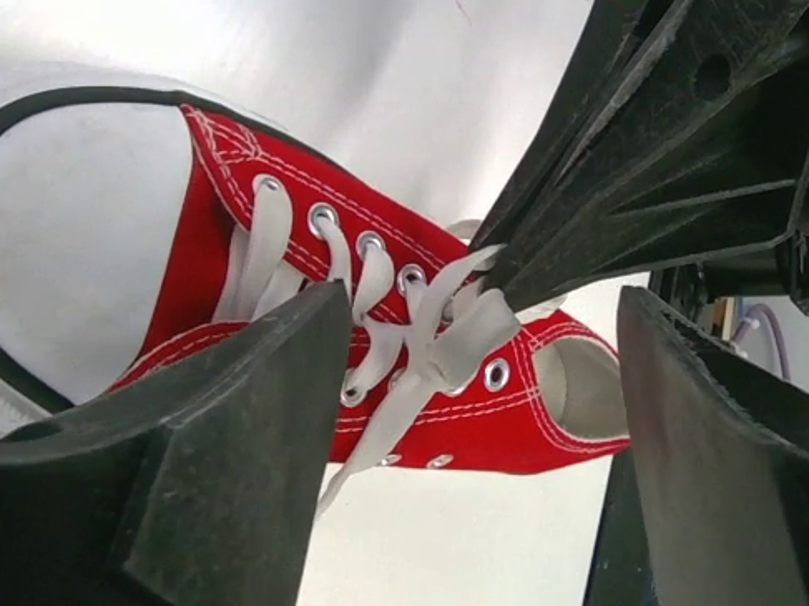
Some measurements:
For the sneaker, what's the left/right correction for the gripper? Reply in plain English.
To line the gripper up with the sneaker, it needs to move 0.077 m to the left.
